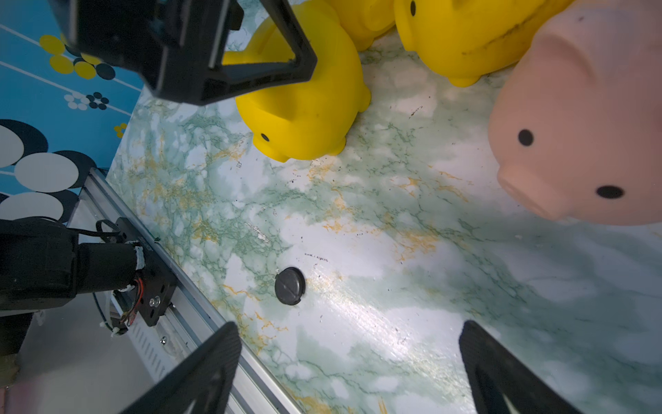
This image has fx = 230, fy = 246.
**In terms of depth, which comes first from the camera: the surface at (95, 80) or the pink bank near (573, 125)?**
the pink bank near (573, 125)

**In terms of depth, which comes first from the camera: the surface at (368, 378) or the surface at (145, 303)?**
the surface at (368, 378)

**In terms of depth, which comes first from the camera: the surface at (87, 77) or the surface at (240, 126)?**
the surface at (240, 126)

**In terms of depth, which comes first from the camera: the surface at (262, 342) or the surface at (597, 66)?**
the surface at (597, 66)

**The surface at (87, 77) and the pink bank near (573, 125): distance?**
702 millimeters

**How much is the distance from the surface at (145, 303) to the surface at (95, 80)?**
425 millimeters

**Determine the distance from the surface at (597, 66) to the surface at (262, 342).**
297 millimeters

